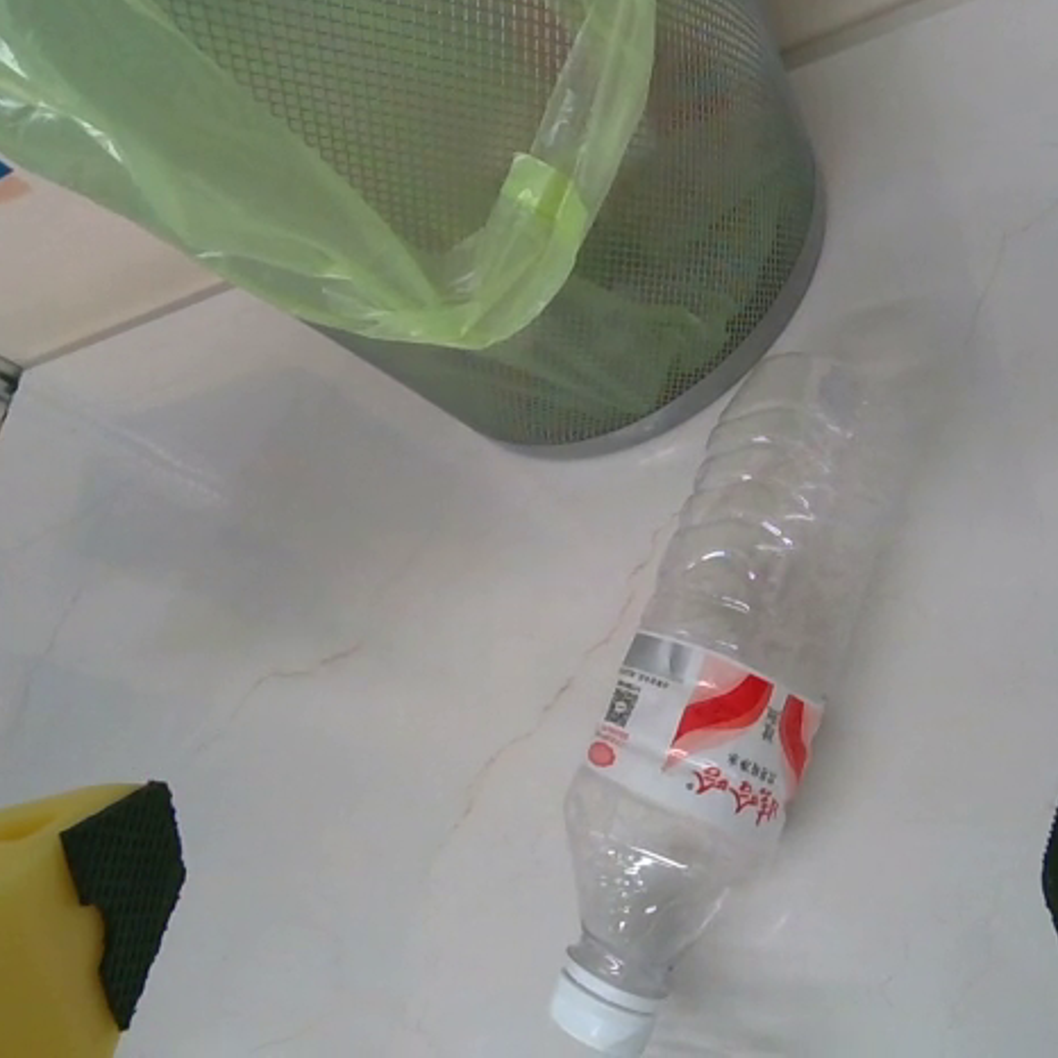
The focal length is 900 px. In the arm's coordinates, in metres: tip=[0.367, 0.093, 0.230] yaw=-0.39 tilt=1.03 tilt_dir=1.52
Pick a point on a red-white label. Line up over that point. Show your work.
Red-white label: pixel (729, 718)
Spot straight below the gripper: (965, 925)
Error right in the picture ≈ -0.048 m
Error up in the picture ≈ 0.054 m
Picture right, in the arm's axes = (cos(yaw), sin(yaw)) = (cos(-0.39), sin(-0.39)) = (0.925, -0.380)
Picture up, in the arm's axes = (-sin(yaw), cos(yaw)) = (0.380, 0.925)
Move = error right * picture right + error up * picture up = -0.048 * (0.925, -0.380) + 0.054 * (0.380, 0.925) = (-0.024, 0.068) m
New position = tip + move = (0.367, 0.093) + (-0.024, 0.068) = (0.343, 0.161) m
Length of the move = sqrt((-0.024)^2 + 0.068^2) = 0.072 m
Lined up already (within 0.02 m)? 0.072 >= 0.02, so no
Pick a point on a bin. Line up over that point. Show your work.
Bin: pixel (559, 219)
Spot straight below the gripper: (965, 925)
Error right in the picture ≈ -0.053 m
Error up in the picture ≈ 0.172 m
Picture right, in the arm's axes = (cos(yaw), sin(yaw)) = (cos(-0.39), sin(-0.39)) = (0.925, -0.380)
Picture up, in the arm's axes = (-sin(yaw), cos(yaw)) = (0.380, 0.925)
Move = error right * picture right + error up * picture up = -0.053 * (0.925, -0.380) + 0.172 * (0.380, 0.925) = (0.016, 0.179) m
New position = tip + move = (0.367, 0.093) + (0.016, 0.179) = (0.383, 0.272) m
Length of the move = sqrt(0.016^2 + 0.179^2) = 0.180 m
Lined up already (within 0.02 m)? 0.180 >= 0.02, so no
